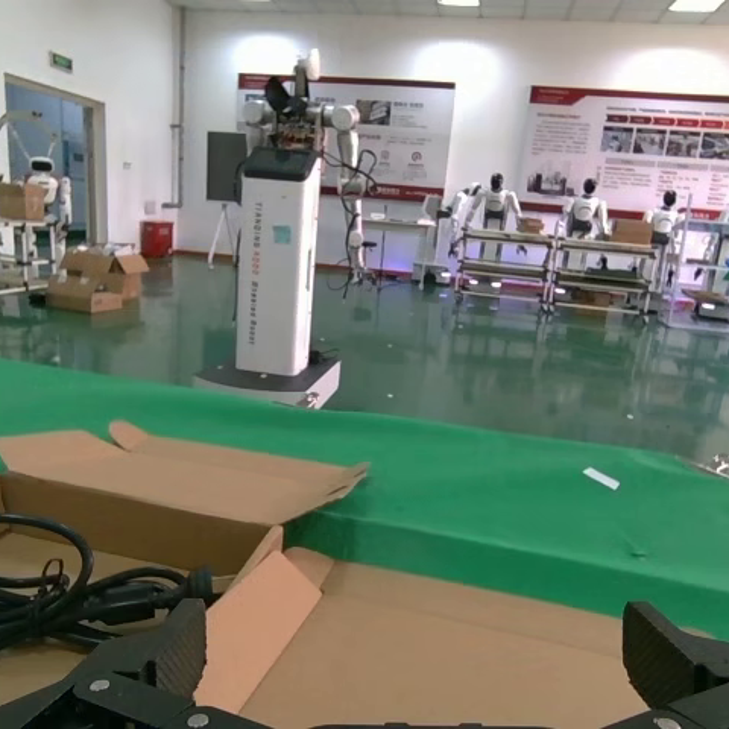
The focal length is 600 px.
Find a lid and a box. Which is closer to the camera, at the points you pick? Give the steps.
Lid: at (189, 477), depth ≈ 57.3 cm
Box: at (628, 231), depth ≈ 575.2 cm
Depths: 57.3 < 575.2
Closer: lid
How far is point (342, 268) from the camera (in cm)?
633.8
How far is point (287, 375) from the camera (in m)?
2.620
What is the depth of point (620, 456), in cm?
72.6
